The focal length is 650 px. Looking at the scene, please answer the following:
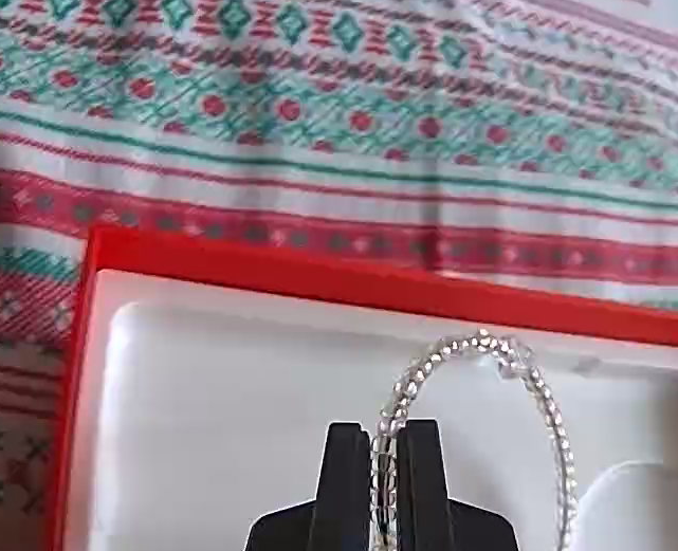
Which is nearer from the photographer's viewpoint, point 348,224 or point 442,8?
point 348,224

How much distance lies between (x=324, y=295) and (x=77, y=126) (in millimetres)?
87

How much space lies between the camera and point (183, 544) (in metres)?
0.142

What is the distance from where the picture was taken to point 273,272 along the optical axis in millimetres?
159

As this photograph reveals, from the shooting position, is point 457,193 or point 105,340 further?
point 457,193

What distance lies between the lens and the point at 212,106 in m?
0.220

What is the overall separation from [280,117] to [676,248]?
0.479 feet

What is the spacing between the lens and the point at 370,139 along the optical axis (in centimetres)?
23.0

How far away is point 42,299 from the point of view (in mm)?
185

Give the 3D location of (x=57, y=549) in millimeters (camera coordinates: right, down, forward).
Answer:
(-47, 46, 117)

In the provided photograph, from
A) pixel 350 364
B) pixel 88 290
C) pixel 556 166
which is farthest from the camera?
pixel 556 166

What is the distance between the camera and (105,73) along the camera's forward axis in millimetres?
208

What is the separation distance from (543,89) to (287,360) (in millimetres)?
150

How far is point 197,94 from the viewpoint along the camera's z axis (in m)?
0.219

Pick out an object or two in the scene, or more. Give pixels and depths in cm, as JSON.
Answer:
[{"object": "white moulded tray", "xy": [221, 451], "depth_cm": 15.3}, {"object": "red box", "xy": [425, 285], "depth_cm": 16.5}]

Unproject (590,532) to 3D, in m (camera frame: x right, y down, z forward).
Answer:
(0.059, 0.062, 0.171)

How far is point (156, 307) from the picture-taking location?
15.6 centimetres
